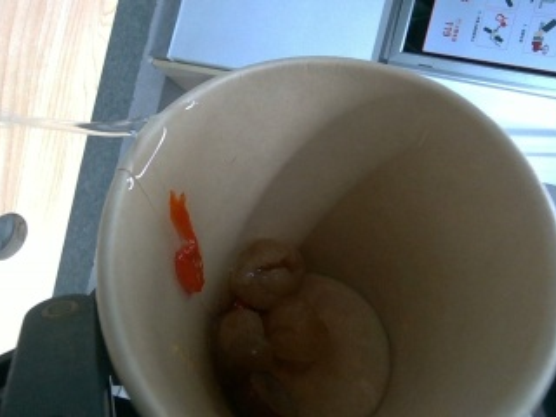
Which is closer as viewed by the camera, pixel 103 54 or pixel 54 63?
pixel 54 63

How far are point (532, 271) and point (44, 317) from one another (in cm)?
8.6

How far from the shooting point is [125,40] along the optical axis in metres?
1.34

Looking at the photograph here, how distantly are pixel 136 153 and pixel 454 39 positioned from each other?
151.2 centimetres

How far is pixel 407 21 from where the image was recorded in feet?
4.42

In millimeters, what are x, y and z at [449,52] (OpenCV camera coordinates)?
(594, -541, 1317)

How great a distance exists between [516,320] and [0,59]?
1.357 feet

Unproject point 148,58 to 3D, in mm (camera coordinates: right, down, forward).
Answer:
(-515, -598, 1485)

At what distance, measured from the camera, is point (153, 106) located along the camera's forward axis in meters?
1.60

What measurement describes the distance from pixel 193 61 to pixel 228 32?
0.18 m

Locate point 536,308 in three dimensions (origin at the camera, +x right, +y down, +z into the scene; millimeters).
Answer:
(43, 17, 64)

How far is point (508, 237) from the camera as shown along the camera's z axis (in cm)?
7.5

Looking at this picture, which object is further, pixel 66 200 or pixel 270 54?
pixel 270 54

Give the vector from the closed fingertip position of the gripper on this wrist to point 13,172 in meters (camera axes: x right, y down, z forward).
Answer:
(-0.268, -0.042, 0.252)

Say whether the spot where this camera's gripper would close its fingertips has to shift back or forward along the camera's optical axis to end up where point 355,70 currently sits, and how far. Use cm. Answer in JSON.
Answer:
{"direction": "back", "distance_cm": 2.7}

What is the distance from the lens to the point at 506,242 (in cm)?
7.5

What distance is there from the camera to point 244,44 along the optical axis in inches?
57.09

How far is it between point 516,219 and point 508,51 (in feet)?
4.97

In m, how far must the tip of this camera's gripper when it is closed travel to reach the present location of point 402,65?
1.41

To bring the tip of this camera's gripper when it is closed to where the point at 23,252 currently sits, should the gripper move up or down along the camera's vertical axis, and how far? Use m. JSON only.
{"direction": "down", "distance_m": 0.042}

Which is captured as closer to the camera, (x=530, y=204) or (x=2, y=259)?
(x=530, y=204)

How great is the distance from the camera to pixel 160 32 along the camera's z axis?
59.30 inches

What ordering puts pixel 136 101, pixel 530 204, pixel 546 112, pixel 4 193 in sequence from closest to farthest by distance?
pixel 530 204, pixel 4 193, pixel 546 112, pixel 136 101

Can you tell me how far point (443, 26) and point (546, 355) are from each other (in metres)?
1.52

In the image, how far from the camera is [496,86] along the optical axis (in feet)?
4.24

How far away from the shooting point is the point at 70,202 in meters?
0.45

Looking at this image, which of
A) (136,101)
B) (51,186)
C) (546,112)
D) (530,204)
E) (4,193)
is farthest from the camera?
(136,101)
